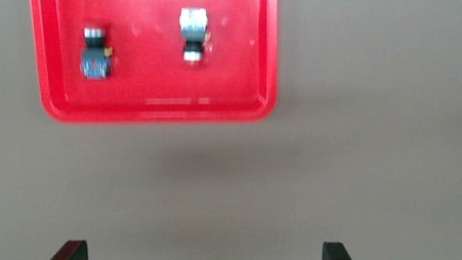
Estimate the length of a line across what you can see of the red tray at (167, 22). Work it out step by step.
True size ≈ 32.9 cm
Opposite edges: (33, 25), (276, 21)
Size in the image = sqrt((276 - 33)^2 + (25 - 21)^2) = 243 px
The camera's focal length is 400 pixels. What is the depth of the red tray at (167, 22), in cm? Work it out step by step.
Depth = focal length * true size / size in the image = 400 * 32.9 / 243 = 54.2 cm
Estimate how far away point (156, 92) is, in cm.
58.4
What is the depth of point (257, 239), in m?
0.63
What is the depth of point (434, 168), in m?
0.61
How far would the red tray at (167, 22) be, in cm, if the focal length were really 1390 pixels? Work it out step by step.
Depth = focal length * true size / size in the image = 1390 * 32.9 / 243 = 188.2 cm
